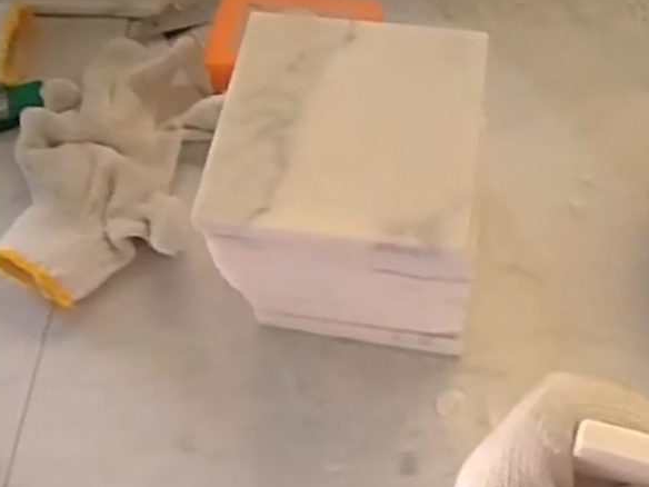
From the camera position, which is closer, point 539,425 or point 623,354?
point 539,425

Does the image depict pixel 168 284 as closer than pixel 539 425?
No

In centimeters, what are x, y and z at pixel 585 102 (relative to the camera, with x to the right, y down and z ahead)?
(15.2, -8.1, 49.0)

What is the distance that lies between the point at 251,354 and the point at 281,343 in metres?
0.015

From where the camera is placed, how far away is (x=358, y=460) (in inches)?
16.29

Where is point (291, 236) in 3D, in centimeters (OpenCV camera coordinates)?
(-1.1, -0.3, 32.0)

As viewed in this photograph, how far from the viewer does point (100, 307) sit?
45.5 cm

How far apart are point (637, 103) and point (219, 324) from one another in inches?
10.37

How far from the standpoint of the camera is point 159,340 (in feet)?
1.459

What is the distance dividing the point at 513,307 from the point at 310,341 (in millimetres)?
103

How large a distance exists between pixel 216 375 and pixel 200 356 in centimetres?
1.2

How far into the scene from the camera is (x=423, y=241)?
309mm

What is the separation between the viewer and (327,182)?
327 millimetres

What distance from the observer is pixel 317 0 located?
0.503 metres

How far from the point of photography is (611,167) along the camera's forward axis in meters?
0.465

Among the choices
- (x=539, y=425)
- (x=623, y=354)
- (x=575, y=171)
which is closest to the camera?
(x=539, y=425)

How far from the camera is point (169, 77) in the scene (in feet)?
1.658

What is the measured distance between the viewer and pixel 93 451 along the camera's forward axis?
427mm

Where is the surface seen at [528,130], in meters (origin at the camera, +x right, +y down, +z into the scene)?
(0.116, -0.064, 0.482)

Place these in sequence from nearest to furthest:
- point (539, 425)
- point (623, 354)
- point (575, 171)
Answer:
point (539, 425) < point (623, 354) < point (575, 171)

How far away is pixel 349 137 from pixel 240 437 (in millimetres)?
165

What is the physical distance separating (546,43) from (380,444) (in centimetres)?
25.9

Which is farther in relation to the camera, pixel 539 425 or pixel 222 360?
pixel 222 360
